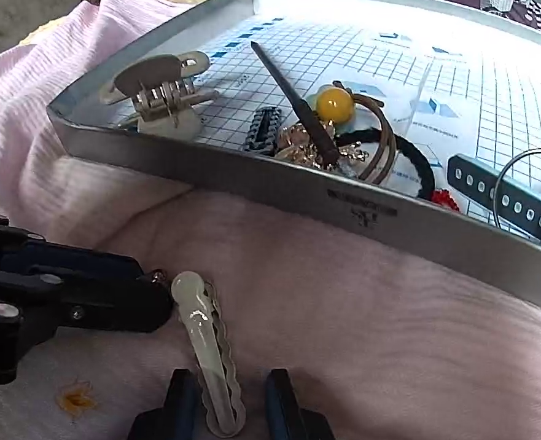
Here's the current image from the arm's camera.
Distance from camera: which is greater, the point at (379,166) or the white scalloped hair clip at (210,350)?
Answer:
The point at (379,166).
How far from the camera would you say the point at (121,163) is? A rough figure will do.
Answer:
About 18 cm from the camera.
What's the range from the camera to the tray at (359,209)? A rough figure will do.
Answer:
It's 12 cm away.
